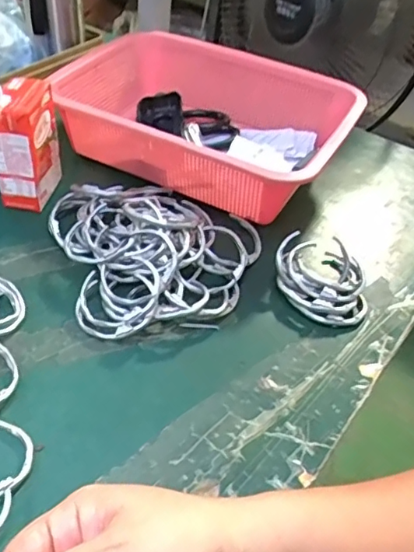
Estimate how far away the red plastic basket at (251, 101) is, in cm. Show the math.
Edge pixels: (59, 68), (322, 170)
Real size ≈ 31.2 cm
Apparent size = √((322 − 59)² + (170 − 68)²) = 282 px
Focal length ≈ 540 px
Depth = focal length × real size ÷ apparent size = 540 × 31.2 ÷ 282 = 59.7 cm
